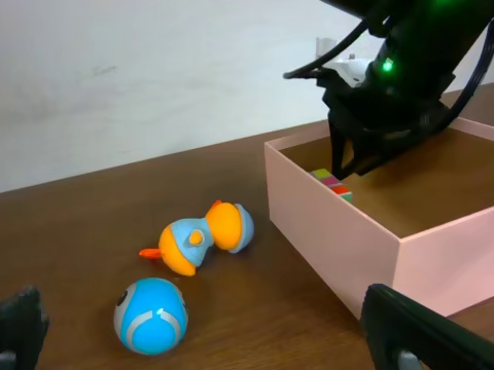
**Question:** If the photo were rotated a quarter turn clockwise, would the blue ball toy @ 149,311 end up nearer the bottom or top?
A. top B. bottom
**Answer:** A. top

**Question:** If a wipe transition reveals the image starting from the left edge, is the gripper revealed after or before the blue ball toy @ 149,311?
A. after B. before
**Answer:** A. after

**Question:** If you cropped rows off the bottom of the photo one at a time, which of the orange-and-blue duck toy @ 222,230 or the blue ball toy @ 149,311 would disappear first?
A. the blue ball toy B. the orange-and-blue duck toy
**Answer:** A. the blue ball toy

